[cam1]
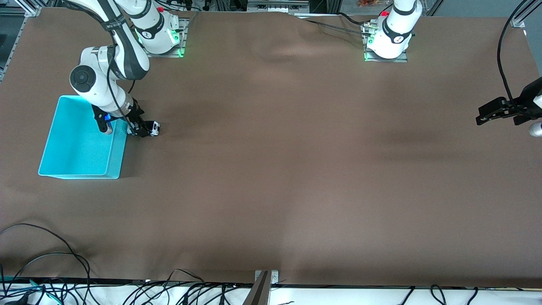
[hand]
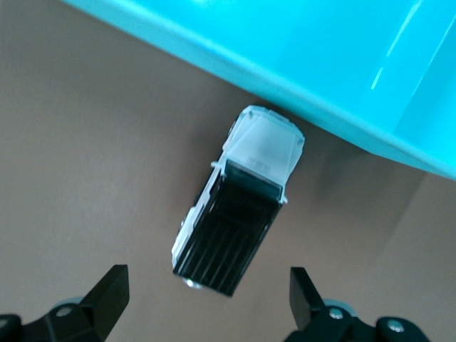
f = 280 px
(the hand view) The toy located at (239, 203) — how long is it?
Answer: approx. 0.127 m
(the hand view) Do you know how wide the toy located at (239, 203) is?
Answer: approx. 0.052 m
